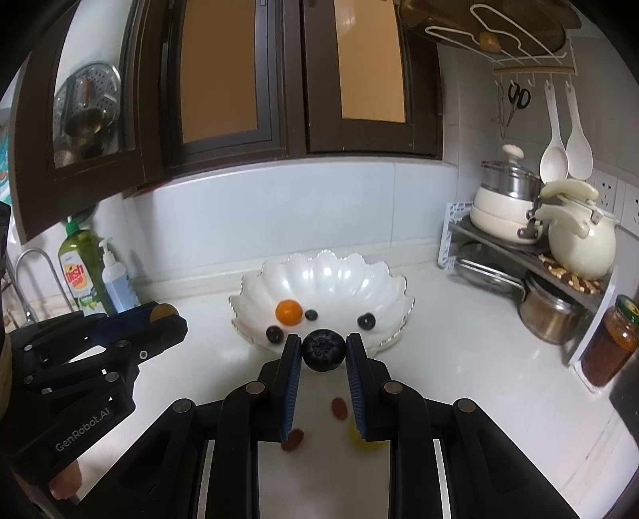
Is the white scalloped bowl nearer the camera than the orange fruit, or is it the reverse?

orange fruit

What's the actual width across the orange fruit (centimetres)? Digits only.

5

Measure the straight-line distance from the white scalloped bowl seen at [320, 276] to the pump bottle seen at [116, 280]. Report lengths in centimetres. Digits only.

42

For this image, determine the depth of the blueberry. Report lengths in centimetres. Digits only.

12

